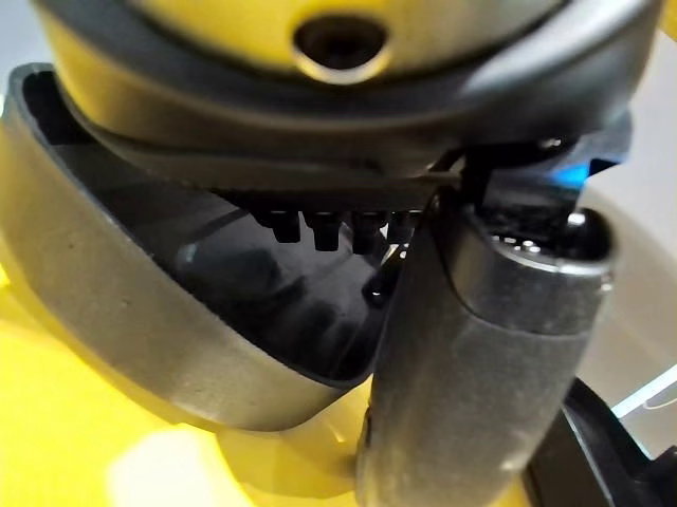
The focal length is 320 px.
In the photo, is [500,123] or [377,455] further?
[377,455]

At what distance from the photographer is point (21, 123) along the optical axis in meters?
0.08

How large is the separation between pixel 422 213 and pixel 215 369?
7.0 cm

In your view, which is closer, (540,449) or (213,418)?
(213,418)

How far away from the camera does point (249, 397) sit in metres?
0.10

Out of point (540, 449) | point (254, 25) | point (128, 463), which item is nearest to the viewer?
point (254, 25)

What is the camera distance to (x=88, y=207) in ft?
0.26

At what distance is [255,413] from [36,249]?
0.08 m

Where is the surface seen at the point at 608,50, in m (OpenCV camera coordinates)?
(0.035, -0.030, 0.043)

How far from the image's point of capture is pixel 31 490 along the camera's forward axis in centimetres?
7.0

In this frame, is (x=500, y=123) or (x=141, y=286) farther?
(x=141, y=286)

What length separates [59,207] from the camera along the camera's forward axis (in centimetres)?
8.2

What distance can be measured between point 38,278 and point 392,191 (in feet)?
0.33

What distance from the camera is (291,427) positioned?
4.36 inches

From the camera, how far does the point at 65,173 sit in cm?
7.8

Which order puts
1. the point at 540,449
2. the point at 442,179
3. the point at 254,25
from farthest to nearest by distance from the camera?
the point at 540,449, the point at 442,179, the point at 254,25

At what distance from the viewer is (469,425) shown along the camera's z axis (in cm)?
6.4

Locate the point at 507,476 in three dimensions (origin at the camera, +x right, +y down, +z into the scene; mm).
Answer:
(34, 46, 71)

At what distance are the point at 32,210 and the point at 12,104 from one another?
0.03 meters

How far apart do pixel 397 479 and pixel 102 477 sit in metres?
0.07

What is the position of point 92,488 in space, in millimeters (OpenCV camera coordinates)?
(-63, 54, 77)

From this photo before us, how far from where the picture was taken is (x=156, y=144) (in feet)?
0.18
